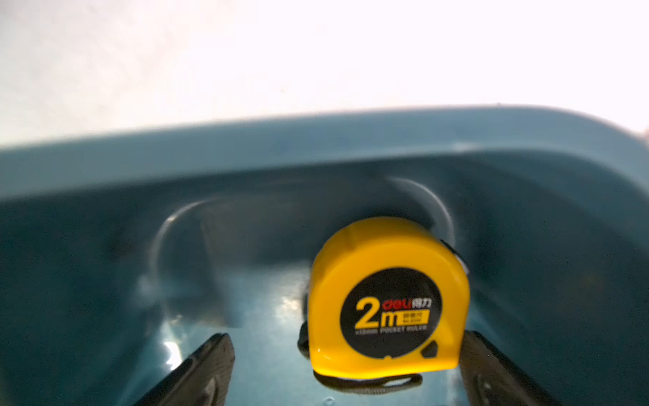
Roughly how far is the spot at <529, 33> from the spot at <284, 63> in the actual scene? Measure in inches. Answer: I get 3.5 inches.
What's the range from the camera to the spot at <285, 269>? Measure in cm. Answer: Depth: 10.2 centimetres.
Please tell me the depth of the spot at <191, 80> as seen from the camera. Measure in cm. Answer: About 8.4 centimetres.
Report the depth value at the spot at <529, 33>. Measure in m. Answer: 0.085 metres, roughly.
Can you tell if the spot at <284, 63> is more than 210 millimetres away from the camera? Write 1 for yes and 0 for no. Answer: 0
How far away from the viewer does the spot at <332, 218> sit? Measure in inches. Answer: Close to 3.8 inches.
